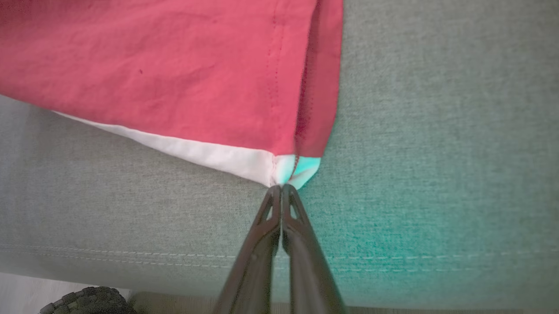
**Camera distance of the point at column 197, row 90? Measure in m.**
0.121

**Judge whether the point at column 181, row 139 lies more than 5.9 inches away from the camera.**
No

